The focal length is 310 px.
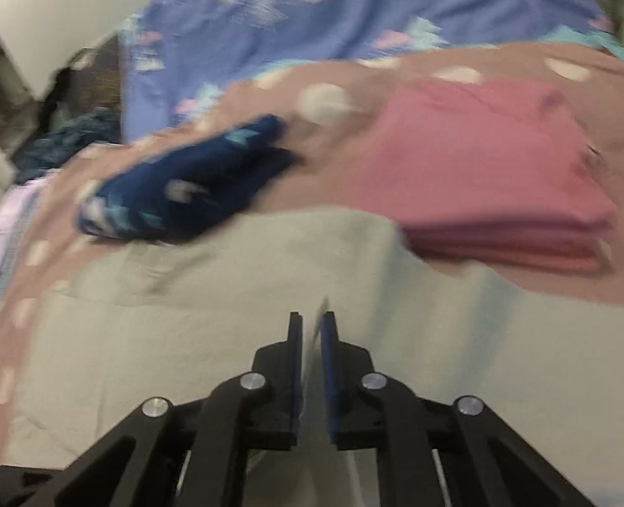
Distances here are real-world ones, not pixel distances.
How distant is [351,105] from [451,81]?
0.472 ft

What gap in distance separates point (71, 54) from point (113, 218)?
1.333 metres

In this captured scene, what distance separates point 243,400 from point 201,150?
0.293 meters

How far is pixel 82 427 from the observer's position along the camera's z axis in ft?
0.610

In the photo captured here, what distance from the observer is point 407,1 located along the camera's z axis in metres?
0.547

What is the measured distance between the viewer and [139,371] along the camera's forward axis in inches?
7.93

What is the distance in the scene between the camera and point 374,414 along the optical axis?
2.89 inches

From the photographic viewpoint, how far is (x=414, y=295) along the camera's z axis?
162mm

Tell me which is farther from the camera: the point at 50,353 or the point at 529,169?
the point at 50,353

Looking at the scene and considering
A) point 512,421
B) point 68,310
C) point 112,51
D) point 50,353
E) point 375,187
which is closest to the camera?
point 512,421

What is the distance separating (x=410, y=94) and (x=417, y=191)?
0.740ft

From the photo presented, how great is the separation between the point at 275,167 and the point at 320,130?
8.4 centimetres

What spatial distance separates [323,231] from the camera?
0.204 metres

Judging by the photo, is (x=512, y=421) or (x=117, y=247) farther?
(x=117, y=247)

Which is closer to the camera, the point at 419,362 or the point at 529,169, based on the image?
the point at 419,362

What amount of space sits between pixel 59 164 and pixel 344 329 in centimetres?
113.7

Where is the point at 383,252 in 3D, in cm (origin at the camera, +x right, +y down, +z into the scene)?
(4.0, 0.0, 17.1)

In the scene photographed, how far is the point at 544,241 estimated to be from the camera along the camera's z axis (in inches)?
5.76

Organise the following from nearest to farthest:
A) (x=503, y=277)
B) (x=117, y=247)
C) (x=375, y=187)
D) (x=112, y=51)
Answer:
1. (x=503, y=277)
2. (x=375, y=187)
3. (x=117, y=247)
4. (x=112, y=51)

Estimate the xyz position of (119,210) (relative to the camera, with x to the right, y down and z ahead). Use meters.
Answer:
(-0.237, -0.052, 0.332)

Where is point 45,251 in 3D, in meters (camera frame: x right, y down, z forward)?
(-0.593, 0.002, 0.508)

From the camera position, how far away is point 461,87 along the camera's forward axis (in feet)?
1.044

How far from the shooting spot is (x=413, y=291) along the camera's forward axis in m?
0.163
